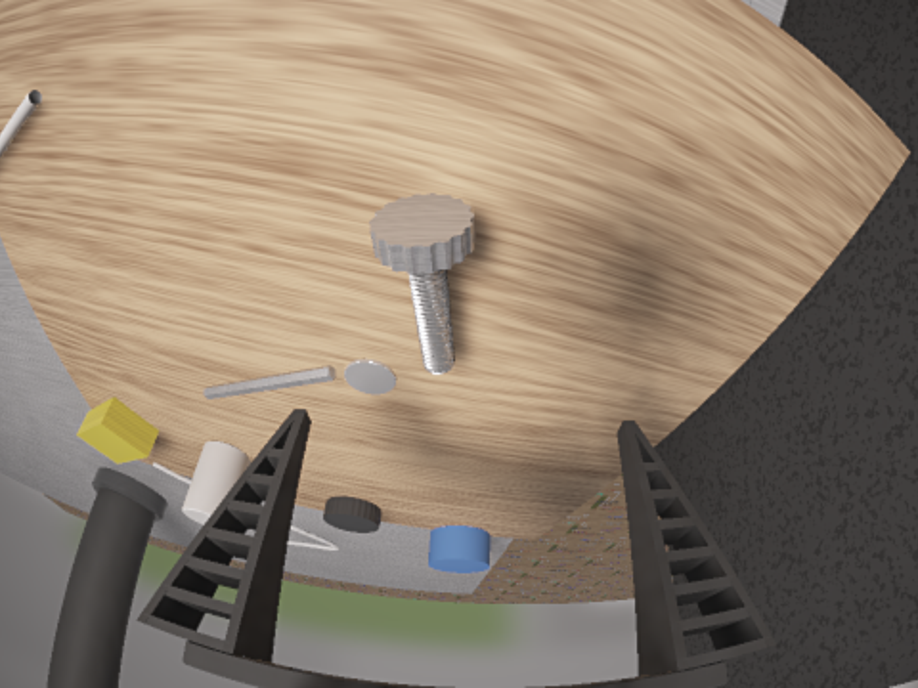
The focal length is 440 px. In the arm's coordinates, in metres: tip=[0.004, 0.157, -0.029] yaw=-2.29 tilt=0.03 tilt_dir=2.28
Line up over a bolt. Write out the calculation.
Bolt: at (427, 247)
Going straight down, the gripper lands at: (469, 306)
Offset right in the picture ≈ -0.011 m
Offset up in the picture ≈ 0.046 m
Picture right, in the arm's axes = (cos(yaw), sin(yaw)) = (cos(-2.29), sin(-2.29)) = (-0.659, -0.752)
Picture up, in the arm's axes = (-sin(yaw), cos(yaw)) = (0.752, -0.659)
Move = offset right × picture right + offset up × picture up = -0.011 × (-0.659, -0.752) + 0.046 × (0.752, -0.659) = (0.042, -0.022) m
Goal = tip + move = (0.004, 0.157) + (0.042, -0.022) = (0.046, 0.135) m
Length of the move = √(0.042² + (-0.022)²) = 0.047 m
Lined up before the move (within 0.02 m)? 0.047 ≥ 0.02, so no
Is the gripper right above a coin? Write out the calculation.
Coin: at (370, 377)
Going straight down, the gripper lands at: (469, 306)
Offset right in the picture ≈ -0.042 m
Offset up in the picture ≈ -0.041 m
Picture right, in the arm's axes = (cos(yaw), sin(yaw)) = (cos(-2.29), sin(-2.29)) = (-0.659, -0.752)
Picture up, in the arm's axes = (-sin(yaw), cos(yaw)) = (0.752, -0.659)
Move = offset right × picture right + offset up × picture up = -0.042 × (-0.659, -0.752) + (-0.041) × (0.752, -0.659) = (-0.003, 0.059) m
Goal = tip + move = (0.004, 0.157) + (-0.003, 0.059) = (0.001, 0.216) m
Length of the move = √((-0.003)² + 0.059²) = 0.059 m
Lined up (within 0.02 m)? 0.059 ≥ 0.02, so no
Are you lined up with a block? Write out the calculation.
Block: at (117, 432)
Going straight down, the gripper lands at: (469, 306)
Offset right in the picture ≈ -0.224 m
Offset up in the picture ≈ -0.095 m
Picture right, in the arm's axes = (cos(yaw), sin(yaw)) = (cos(-2.29), sin(-2.29)) = (-0.659, -0.752)
Picture up, in the arm's axes = (-sin(yaw), cos(yaw)) = (0.752, -0.659)
Move = offset right × picture right + offset up × picture up = -0.224 × (-0.659, -0.752) + (-0.095) × (0.752, -0.659) = (0.076, 0.231) m
Goal = tip + move = (0.004, 0.157) + (0.076, 0.231) = (0.080, 0.388) m
Length of the move = √(0.076² + 0.231²) = 0.243 m
Lined up (within 0.02 m)? 0.243 ≥ 0.02, so no
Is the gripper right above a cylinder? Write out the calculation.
Cylinder: at (213, 478)
Going straight down, the gripper lands at: (469, 306)
Offset right in the picture ≈ -0.154 m
Offset up in the picture ≈ -0.122 m
Picture right, in the arm's axes = (cos(yaw), sin(yaw)) = (cos(-2.29), sin(-2.29)) = (-0.659, -0.752)
Picture up, in the arm's axes = (-sin(yaw), cos(yaw)) = (0.752, -0.659)
Move = offset right × picture right + offset up × picture up = -0.154 × (-0.659, -0.752) + (-0.122) × (0.752, -0.659) = (0.010, 0.196) m
Goal = tip + move = (0.004, 0.157) + (0.010, 0.196) = (0.014, 0.353) m
Length of the move = √(0.010² + 0.196²) = 0.196 m
Lined up (within 0.02 m)? 0.196 ≥ 0.02, so no
